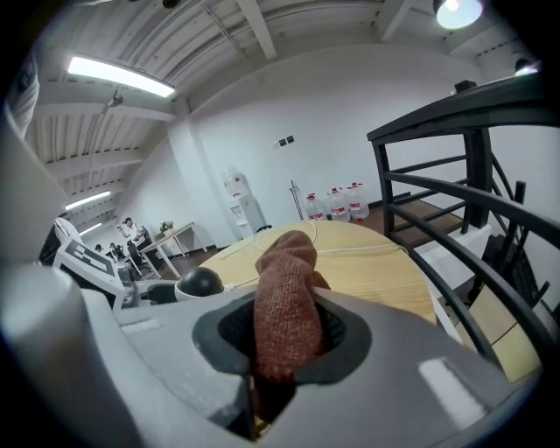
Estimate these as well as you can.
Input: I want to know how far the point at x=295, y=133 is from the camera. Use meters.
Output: Roughly 1.597 m from the viewpoint.
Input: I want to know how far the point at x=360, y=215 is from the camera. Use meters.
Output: Roughly 1.697 m from the viewpoint.
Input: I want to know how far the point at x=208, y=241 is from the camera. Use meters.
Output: Roughly 2.509 m from the viewpoint.
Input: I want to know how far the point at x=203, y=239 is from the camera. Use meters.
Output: Roughly 2.513 m from the viewpoint.
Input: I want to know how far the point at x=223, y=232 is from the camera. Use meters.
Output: Roughly 2.137 m from the viewpoint.
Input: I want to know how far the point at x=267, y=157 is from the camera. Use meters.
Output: Roughly 1.770 m from the viewpoint.
